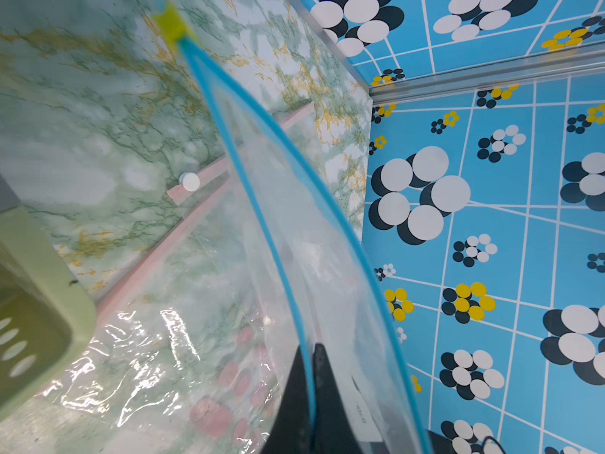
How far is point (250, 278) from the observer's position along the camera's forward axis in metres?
0.33

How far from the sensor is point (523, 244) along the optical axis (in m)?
0.51

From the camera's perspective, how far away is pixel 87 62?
0.17 metres

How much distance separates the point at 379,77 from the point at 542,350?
2.072 ft

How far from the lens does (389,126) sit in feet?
2.17

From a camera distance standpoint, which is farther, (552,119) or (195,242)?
(552,119)

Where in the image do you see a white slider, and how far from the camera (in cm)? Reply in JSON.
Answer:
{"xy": [189, 181], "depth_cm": 24.3}

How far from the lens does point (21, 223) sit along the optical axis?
0.10m

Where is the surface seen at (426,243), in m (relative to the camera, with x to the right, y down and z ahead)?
(0.298, 0.036, 0.609)

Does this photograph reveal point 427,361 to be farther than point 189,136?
Yes

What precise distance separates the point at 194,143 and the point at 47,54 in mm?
107

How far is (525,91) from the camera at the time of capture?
0.50 meters

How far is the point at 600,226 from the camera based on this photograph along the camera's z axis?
444mm

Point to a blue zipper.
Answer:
(264, 220)

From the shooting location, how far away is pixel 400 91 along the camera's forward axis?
2.004ft

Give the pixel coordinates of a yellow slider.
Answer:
(169,22)

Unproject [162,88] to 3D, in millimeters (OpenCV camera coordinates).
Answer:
(-121, -112, 215)

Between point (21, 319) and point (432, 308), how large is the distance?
66.2 centimetres

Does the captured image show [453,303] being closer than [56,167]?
No

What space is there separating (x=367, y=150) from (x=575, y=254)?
0.44 meters
